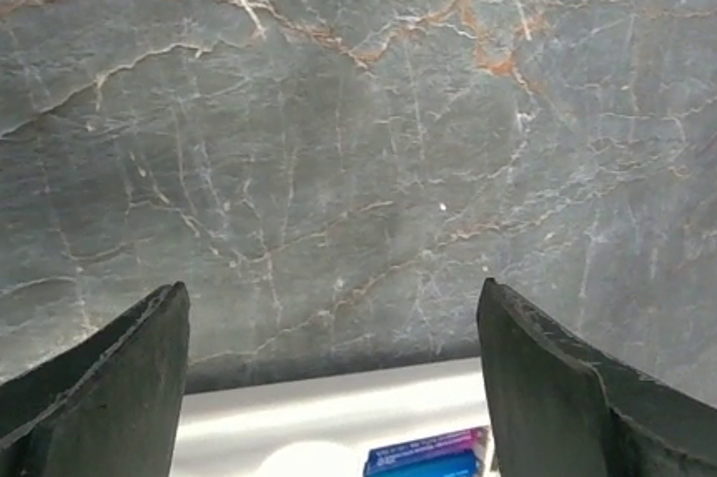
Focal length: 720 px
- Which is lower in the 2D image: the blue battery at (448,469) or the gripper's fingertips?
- The blue battery at (448,469).
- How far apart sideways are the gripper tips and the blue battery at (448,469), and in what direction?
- Right by 1.3 inches.
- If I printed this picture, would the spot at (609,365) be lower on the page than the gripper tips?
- Yes.
